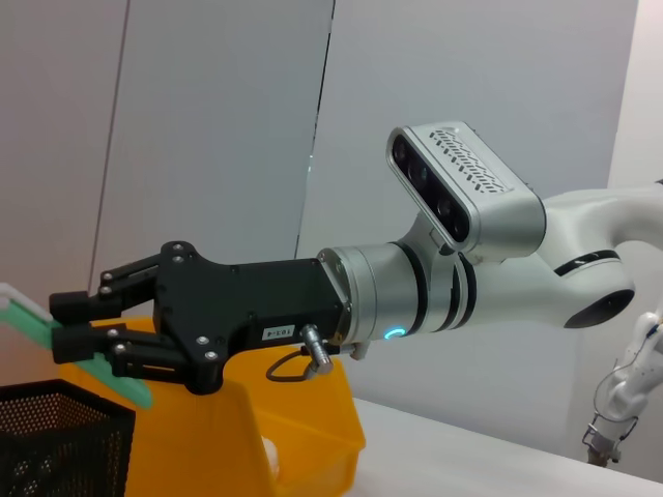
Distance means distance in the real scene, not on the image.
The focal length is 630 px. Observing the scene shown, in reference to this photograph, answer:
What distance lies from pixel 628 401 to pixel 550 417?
114.9 centimetres

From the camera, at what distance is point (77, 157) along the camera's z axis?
52.6 cm

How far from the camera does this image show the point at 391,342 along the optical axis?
2.902ft

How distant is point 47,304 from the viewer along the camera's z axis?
52.2cm

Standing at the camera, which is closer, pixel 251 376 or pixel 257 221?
pixel 251 376

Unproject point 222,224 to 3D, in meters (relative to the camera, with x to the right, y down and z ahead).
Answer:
(-0.119, -0.032, 0.737)

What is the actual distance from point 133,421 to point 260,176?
49.0 centimetres

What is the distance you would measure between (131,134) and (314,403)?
0.293m

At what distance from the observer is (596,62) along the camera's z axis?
31.64 inches

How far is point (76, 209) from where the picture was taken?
0.533 metres

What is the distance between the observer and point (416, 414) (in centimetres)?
87.0

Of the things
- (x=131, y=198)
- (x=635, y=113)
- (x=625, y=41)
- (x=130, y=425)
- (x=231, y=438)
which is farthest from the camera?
(x=635, y=113)

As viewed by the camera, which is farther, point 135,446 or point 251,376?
point 251,376

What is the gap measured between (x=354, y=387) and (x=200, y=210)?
0.365 m

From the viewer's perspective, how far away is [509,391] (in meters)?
0.833

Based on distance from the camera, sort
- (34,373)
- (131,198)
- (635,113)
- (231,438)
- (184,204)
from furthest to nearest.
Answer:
(635,113) → (184,204) → (131,198) → (34,373) → (231,438)

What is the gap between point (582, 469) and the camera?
2.379ft

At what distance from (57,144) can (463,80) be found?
1.801ft

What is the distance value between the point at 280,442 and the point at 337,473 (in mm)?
73

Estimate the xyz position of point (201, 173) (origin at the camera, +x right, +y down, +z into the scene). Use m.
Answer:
(-0.133, -0.085, 0.685)

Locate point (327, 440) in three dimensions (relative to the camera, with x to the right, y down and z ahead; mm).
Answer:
(3, 154, 515)

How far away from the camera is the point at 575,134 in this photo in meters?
0.810

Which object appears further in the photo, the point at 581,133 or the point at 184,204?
the point at 581,133
